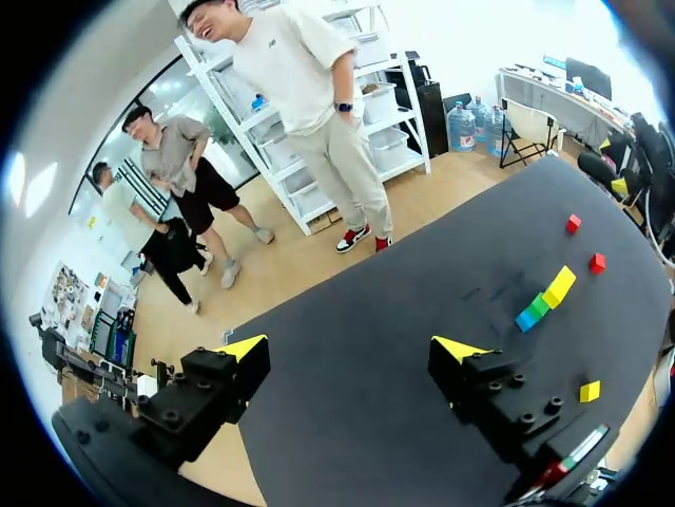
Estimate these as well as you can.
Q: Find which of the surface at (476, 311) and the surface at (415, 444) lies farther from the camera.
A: surface at (476, 311)
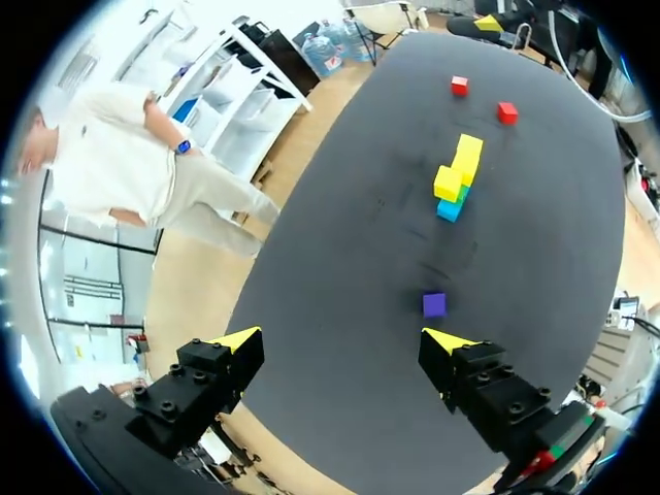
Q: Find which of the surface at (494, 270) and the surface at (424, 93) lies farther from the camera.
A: surface at (424, 93)
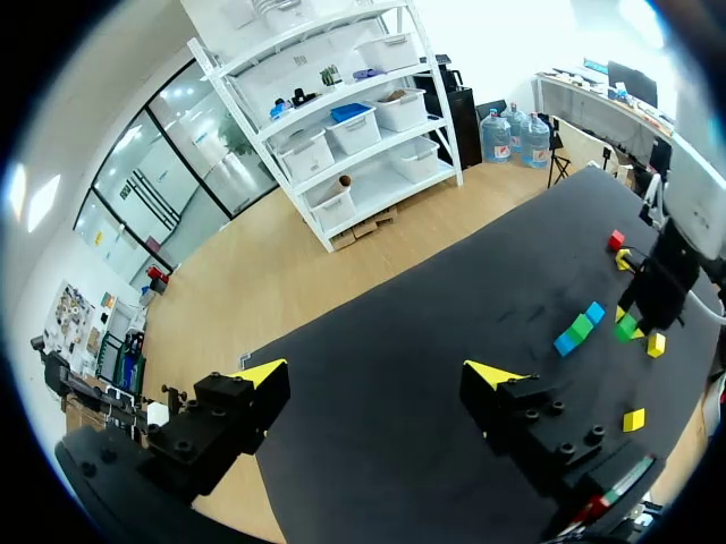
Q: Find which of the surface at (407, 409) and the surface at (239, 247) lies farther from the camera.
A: surface at (239, 247)
